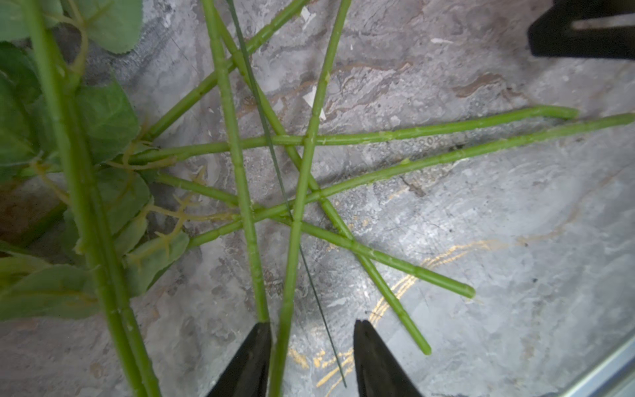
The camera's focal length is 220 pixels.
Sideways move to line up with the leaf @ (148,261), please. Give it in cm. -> left 7.8 cm
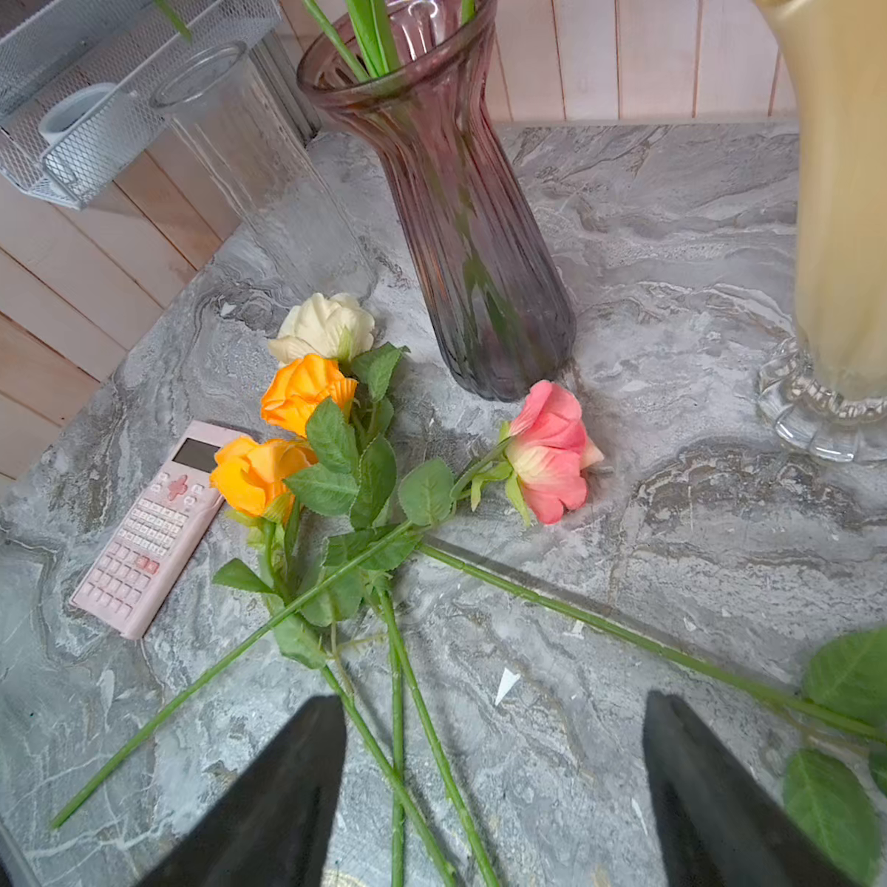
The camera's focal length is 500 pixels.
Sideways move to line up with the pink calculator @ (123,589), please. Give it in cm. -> left 28.5 cm
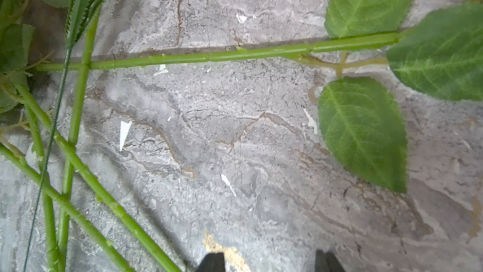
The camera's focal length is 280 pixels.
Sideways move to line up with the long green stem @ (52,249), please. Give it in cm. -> left 14.2 cm
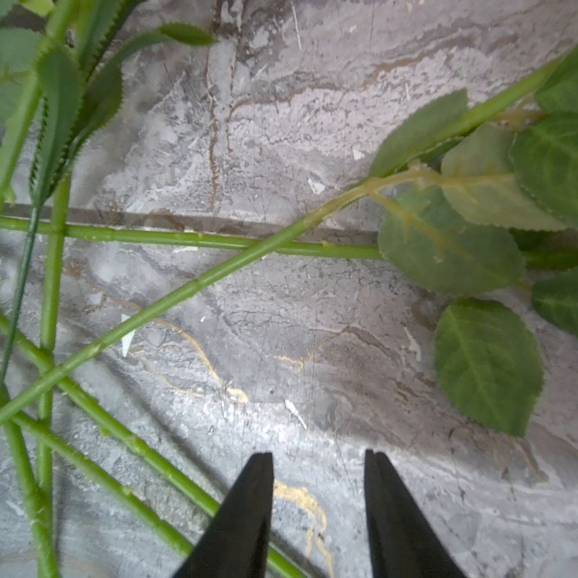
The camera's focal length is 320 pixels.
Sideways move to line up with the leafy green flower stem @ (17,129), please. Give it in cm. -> left 10.1 cm
